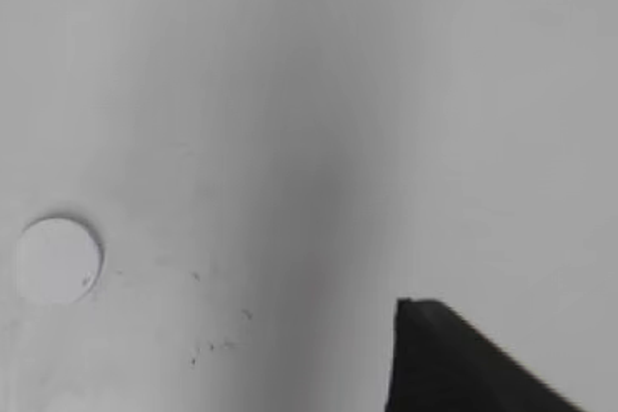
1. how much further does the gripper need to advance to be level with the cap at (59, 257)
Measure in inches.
8.8in more.
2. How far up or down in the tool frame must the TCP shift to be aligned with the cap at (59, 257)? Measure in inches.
The gripper should go 4.1in down.
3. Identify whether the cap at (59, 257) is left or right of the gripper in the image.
Left!
